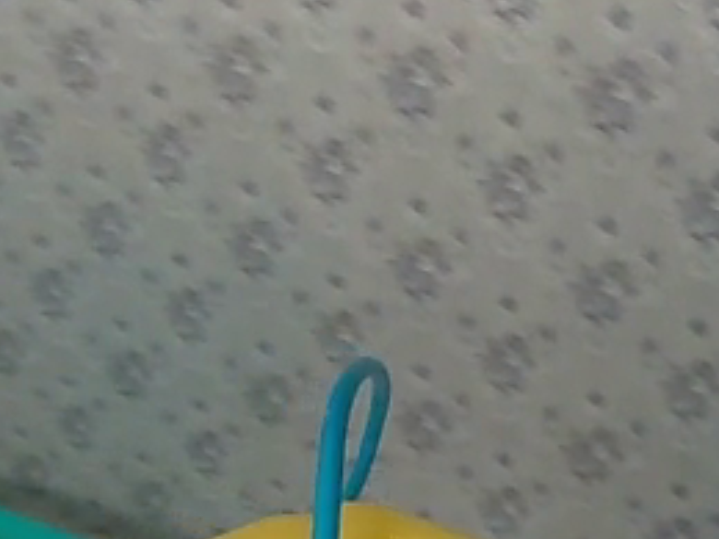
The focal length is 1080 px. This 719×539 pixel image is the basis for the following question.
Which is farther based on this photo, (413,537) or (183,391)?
(183,391)

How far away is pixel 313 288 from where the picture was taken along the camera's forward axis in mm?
743

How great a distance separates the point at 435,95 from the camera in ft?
2.101

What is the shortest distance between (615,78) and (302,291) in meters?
0.262

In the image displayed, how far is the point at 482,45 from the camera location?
61.6 cm

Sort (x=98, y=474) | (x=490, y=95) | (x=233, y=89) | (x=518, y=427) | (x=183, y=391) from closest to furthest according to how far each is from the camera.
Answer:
(x=490, y=95) < (x=233, y=89) < (x=518, y=427) < (x=183, y=391) < (x=98, y=474)

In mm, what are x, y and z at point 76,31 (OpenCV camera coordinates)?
(-187, -157, 692)

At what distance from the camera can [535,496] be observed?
2.552 ft

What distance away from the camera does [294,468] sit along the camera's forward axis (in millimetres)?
836

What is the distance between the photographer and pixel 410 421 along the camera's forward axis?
0.776m

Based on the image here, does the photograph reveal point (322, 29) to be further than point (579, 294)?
No

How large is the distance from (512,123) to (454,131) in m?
0.036

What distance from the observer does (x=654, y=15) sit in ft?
1.896

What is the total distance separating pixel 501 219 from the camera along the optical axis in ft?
2.202

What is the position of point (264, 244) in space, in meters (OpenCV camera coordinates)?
(-0.065, -0.018, 0.736)

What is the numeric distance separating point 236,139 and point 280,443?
250 millimetres

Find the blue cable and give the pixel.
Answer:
(352,451)

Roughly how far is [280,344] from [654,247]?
0.271m
